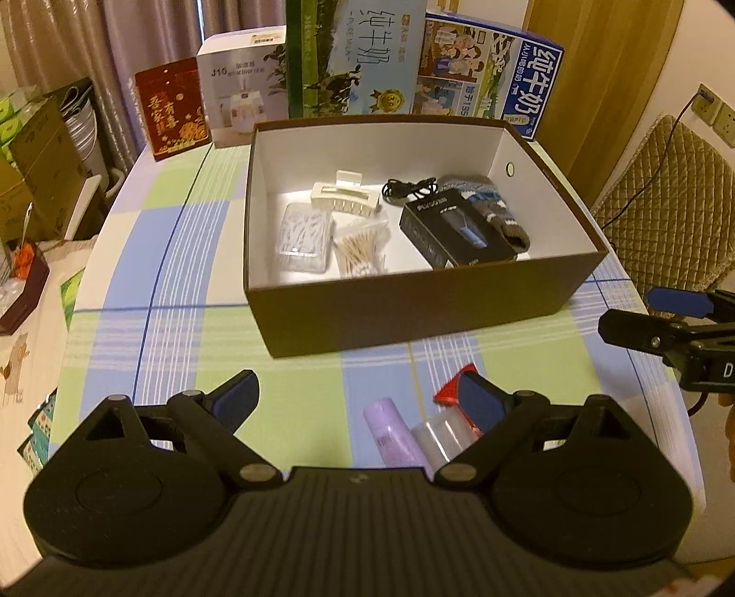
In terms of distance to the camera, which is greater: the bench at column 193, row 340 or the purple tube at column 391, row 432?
bench
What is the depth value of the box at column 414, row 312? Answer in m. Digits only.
0.291
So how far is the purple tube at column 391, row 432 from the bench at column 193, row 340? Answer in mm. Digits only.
220
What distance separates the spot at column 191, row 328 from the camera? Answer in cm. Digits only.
33.7
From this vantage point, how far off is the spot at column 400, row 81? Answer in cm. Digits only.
47.2
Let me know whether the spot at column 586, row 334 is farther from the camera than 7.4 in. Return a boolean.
True
